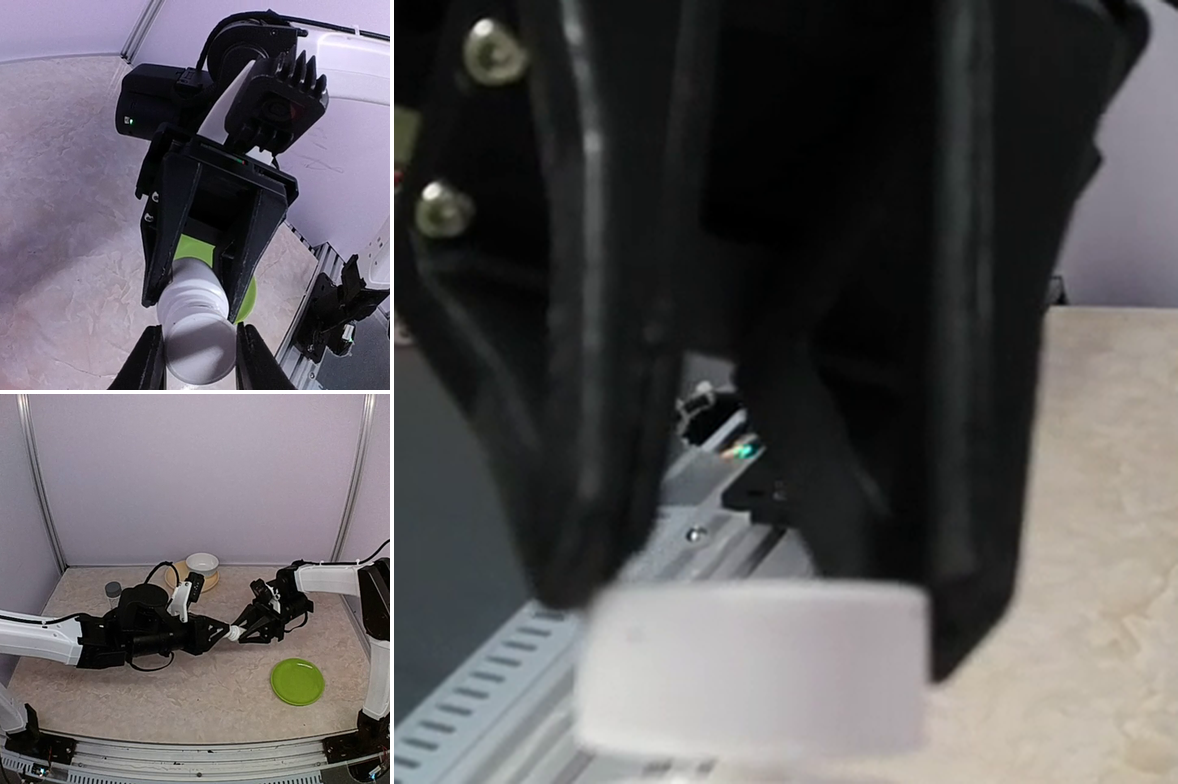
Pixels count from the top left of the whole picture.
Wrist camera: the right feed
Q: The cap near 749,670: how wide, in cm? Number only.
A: 1.3
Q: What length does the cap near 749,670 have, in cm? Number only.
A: 2.6
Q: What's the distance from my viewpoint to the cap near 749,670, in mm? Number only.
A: 84
